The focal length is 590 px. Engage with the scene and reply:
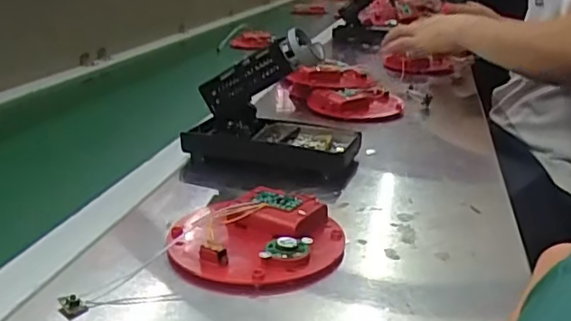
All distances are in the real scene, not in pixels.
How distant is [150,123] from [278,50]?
863mm

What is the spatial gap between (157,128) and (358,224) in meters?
1.020

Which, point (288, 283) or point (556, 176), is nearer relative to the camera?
point (288, 283)

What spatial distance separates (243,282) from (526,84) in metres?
0.765

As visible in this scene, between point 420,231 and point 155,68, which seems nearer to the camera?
point 420,231

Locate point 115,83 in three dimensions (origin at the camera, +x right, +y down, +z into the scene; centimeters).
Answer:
(-34.8, -15.8, 120.5)

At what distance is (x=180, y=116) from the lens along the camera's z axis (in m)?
1.382

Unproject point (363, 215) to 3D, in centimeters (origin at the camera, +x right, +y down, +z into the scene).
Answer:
(6.1, 4.3, 46.0)

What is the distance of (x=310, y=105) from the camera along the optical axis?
2.483ft

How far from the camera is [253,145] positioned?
549 millimetres

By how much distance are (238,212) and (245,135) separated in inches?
6.83

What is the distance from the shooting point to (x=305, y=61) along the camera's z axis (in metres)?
0.558

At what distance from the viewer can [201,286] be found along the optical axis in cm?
36.7

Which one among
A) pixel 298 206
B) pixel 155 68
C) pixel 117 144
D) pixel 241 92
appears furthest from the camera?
pixel 117 144

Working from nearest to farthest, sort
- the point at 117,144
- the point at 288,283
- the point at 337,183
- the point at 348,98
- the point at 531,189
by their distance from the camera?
the point at 288,283 < the point at 337,183 < the point at 348,98 < the point at 531,189 < the point at 117,144

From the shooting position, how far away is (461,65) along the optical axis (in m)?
1.123

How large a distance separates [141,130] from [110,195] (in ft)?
2.907

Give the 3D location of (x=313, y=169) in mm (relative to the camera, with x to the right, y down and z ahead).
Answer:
(26, 9, 546)

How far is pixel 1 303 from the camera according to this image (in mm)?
357

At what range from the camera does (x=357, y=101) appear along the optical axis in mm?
741

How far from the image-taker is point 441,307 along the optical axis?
0.356 m

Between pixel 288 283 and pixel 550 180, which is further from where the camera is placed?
pixel 550 180

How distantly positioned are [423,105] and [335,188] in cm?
31.4
